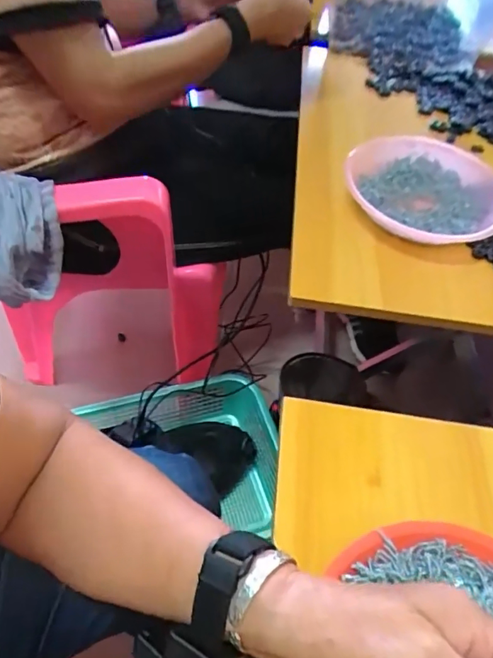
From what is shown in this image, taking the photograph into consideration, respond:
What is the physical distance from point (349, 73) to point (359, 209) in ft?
1.25

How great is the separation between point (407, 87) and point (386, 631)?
0.78m

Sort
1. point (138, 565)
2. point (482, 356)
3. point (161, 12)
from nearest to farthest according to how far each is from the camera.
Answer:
point (138, 565) → point (161, 12) → point (482, 356)

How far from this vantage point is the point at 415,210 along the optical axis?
1.887 ft

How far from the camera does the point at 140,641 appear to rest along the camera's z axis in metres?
0.27

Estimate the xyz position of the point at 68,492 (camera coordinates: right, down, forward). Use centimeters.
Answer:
(-11.1, 10.2, 28.9)

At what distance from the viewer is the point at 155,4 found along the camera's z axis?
0.65 m

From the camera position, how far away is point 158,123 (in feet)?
2.33

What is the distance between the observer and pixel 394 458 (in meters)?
0.39

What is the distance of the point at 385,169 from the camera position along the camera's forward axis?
615 mm

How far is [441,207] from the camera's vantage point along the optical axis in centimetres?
58.6

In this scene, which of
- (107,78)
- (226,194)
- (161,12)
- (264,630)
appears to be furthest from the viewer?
(226,194)

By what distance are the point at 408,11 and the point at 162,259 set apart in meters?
0.68

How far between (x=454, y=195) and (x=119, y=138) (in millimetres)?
476

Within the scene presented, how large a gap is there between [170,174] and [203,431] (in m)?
0.45

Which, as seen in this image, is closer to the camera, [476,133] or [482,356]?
[476,133]

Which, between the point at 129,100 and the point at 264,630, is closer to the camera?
the point at 264,630

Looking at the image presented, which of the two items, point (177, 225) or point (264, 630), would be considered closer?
point (264, 630)

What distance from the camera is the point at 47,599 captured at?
1.087 ft

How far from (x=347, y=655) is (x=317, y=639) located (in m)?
0.01

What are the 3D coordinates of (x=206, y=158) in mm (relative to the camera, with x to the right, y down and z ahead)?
(-66, -274, 775)

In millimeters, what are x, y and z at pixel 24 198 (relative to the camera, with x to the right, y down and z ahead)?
(-257, -150, 544)

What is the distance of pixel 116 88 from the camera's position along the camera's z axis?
0.55 meters
